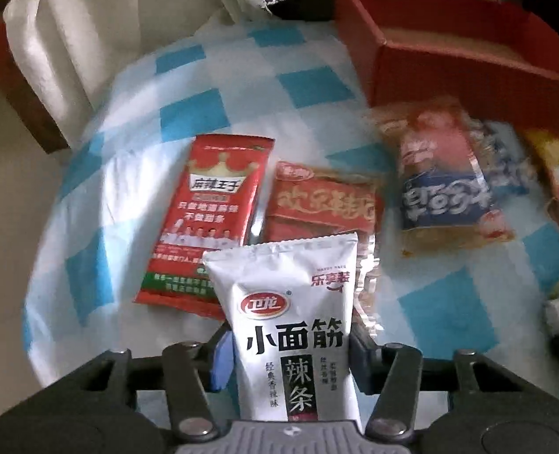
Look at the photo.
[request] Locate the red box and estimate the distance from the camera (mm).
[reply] <487, 77>, 205 mm
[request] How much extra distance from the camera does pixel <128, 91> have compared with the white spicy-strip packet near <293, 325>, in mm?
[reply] 154 mm
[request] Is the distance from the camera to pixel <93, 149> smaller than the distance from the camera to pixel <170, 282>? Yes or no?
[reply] No
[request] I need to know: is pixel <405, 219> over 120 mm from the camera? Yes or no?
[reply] Yes
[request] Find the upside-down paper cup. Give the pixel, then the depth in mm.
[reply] I don't see the upside-down paper cup anywhere in the frame.
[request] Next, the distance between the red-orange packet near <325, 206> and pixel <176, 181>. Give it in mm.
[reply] 104 mm
